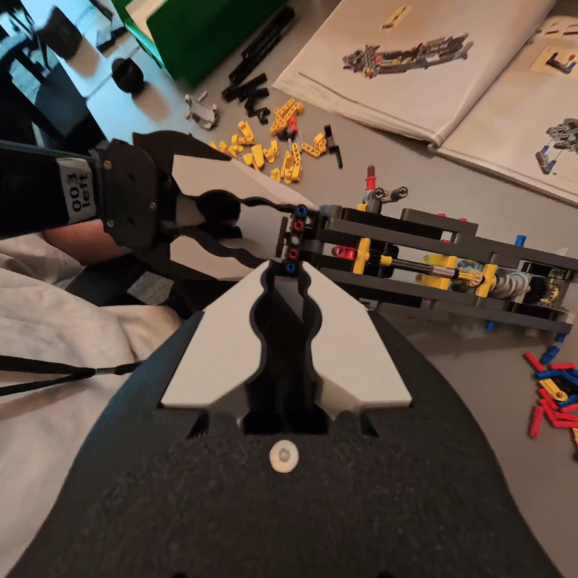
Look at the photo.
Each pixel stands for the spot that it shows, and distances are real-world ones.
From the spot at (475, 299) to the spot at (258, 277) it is 6.0 inches.
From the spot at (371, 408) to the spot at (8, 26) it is 168.4 inches.
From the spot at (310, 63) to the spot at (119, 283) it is 17.4 inches.
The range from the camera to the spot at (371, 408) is 2.5 inches.
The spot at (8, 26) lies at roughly 89.9 inches from the camera.
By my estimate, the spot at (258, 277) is 4.5 inches from the camera.
